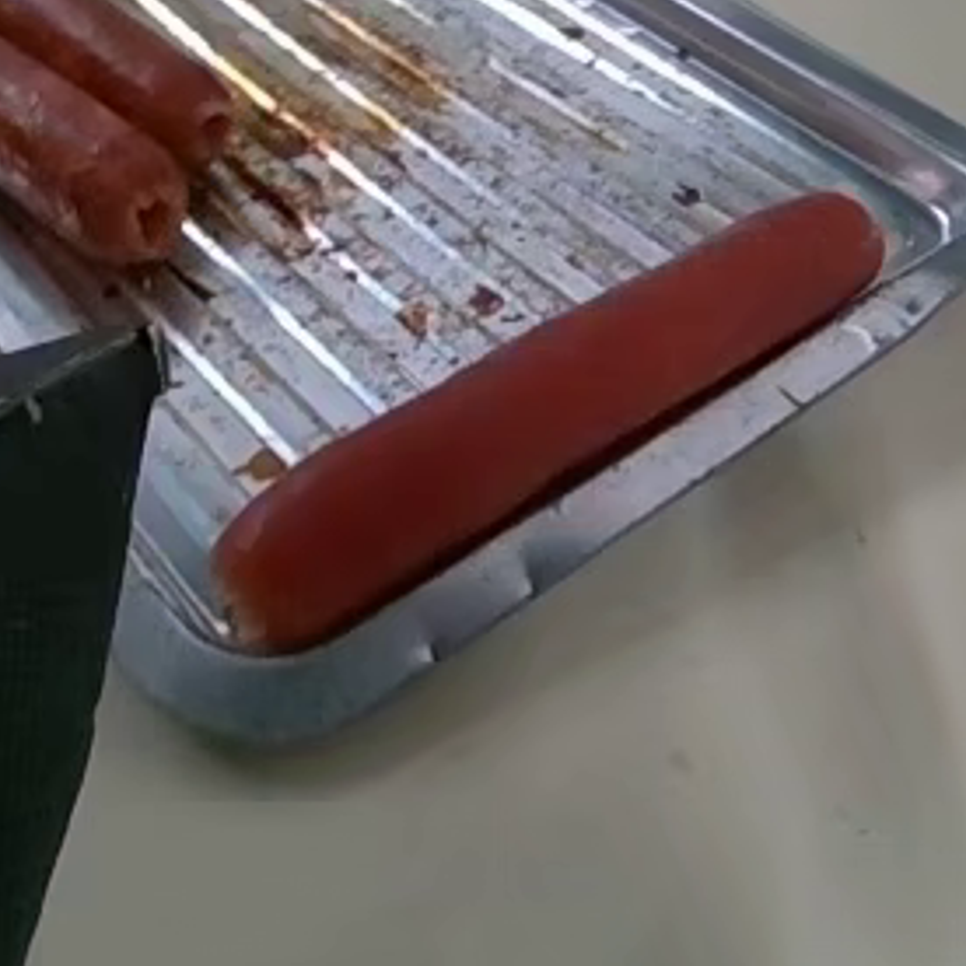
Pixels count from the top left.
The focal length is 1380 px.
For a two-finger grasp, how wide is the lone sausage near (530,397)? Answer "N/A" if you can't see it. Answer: 1.7 centimeters
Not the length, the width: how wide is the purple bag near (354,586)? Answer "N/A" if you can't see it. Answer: N/A
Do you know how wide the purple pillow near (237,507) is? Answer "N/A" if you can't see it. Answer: N/A
